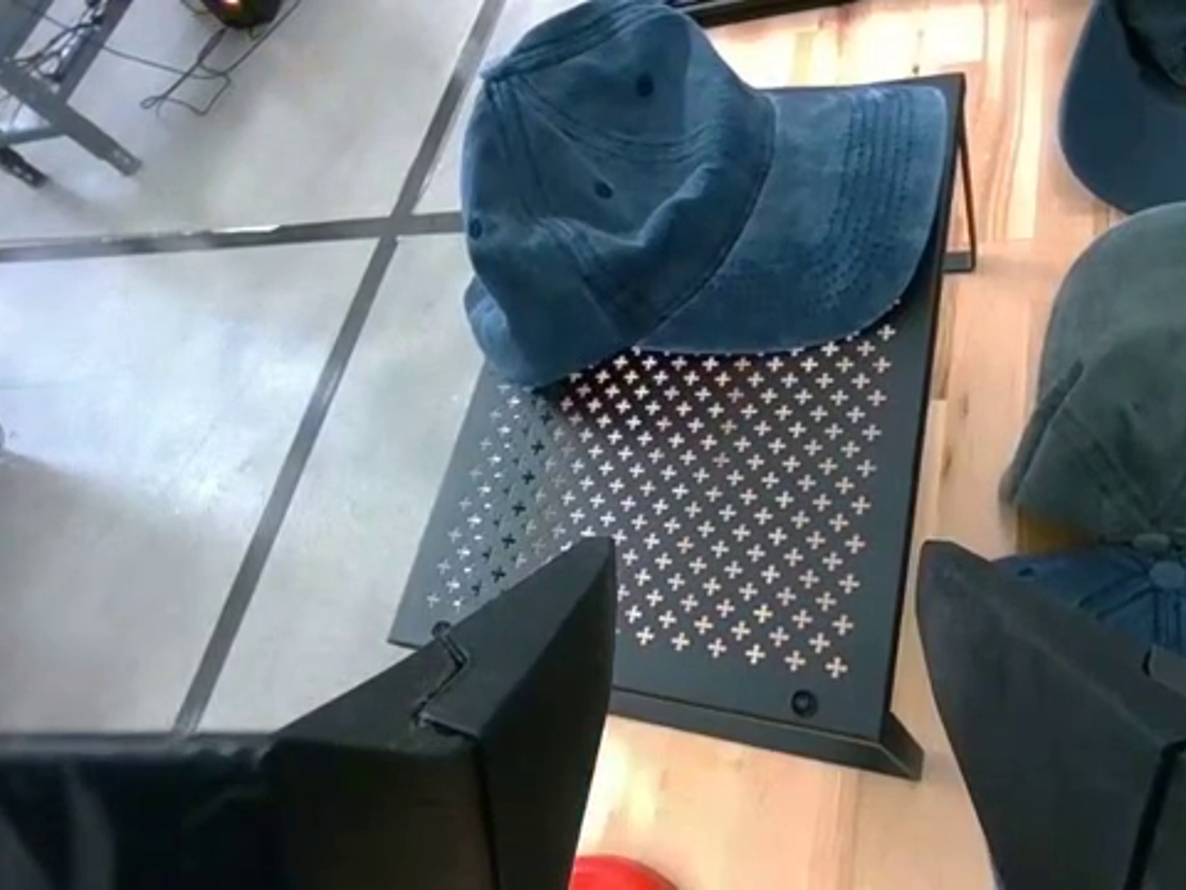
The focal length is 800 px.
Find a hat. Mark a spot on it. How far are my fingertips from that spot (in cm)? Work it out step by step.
Where the fingertips would meet: pixel (774, 591), depth ≈ 11.0 cm
Hat: pixel (702, 211), depth ≈ 35.1 cm
Ahead = object depth - fingertip depth = 35.1 - 11.0 = 24.1 cm
Right of the fingertips ≈ -0.9 cm
Down from the fingertips ≈ -12.4 cm
Distance = √(ahead² + right² + down²) = √(24.1² + (-0.9)² + (-12.4)²) = 27.1 cm
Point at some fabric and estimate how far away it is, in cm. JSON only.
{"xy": [1174, 58], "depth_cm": 52.7}
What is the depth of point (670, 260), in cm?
35.3
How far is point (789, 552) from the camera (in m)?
0.324
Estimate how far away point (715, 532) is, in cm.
33.8
